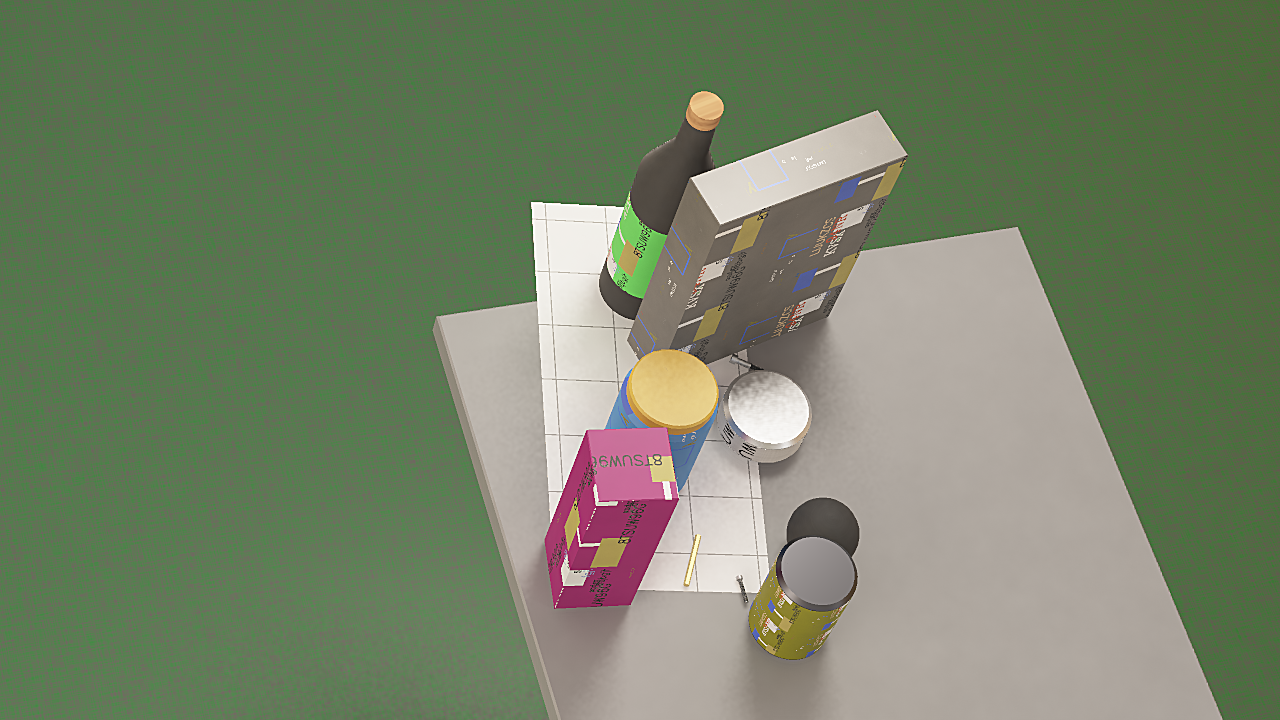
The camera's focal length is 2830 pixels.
distance camera to the bottle located at [657, 205] (meters) = 2.54
distance from camera to the can located at [764, 416] (meters) = 2.63
dist the can located at [764, 416] to the box located at [767, 241] (meters) = 0.20
direct distance the spot at [275, 625]–the bottle located at [657, 205] (meters) = 0.97
distance camera to the box located at [767, 241] (meters) = 2.51
nearer item, the spot at [469, 470] vs the spot at [701, 341] = spot at [701, 341]
the spot at [698, 648] distance from viewpoint (meters) = 2.53
nearer item, the spot at [321, 321] vs the spot at [563, 560] = spot at [563, 560]
